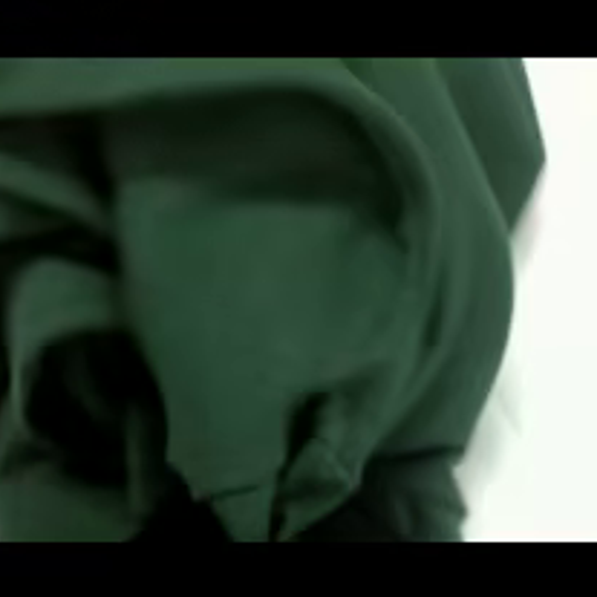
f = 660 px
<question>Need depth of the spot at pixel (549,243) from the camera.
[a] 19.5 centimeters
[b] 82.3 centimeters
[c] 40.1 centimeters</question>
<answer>[a]</answer>
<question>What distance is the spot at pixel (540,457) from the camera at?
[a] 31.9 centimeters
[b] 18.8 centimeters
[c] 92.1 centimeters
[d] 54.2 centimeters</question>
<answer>[b]</answer>
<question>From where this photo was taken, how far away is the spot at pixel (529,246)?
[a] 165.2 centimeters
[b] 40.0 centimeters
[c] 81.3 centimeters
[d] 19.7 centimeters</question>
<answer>[d]</answer>
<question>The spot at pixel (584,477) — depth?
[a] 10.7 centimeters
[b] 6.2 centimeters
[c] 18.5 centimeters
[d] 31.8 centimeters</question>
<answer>[c]</answer>
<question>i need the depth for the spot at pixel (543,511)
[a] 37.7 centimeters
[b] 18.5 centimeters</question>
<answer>[b]</answer>
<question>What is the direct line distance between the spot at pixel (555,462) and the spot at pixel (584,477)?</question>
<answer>0.8 centimeters</answer>
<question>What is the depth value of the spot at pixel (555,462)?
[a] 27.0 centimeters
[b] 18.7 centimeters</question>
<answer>[b]</answer>
